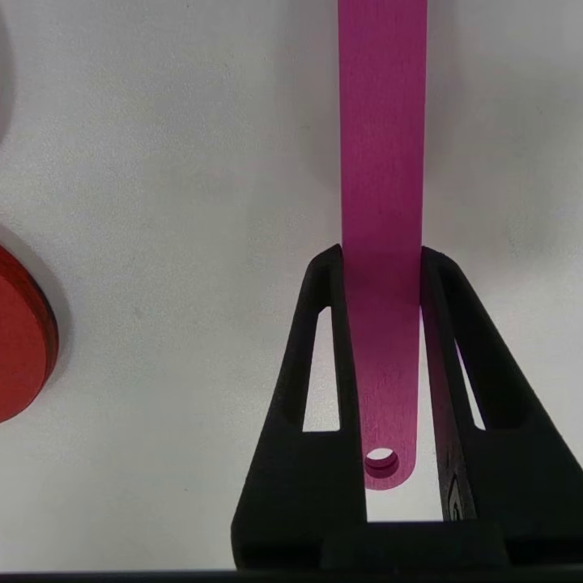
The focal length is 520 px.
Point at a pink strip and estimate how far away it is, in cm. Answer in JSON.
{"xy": [377, 329], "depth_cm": 12.0}
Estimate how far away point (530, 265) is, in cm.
14.4
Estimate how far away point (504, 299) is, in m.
0.15
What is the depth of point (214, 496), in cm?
18.9
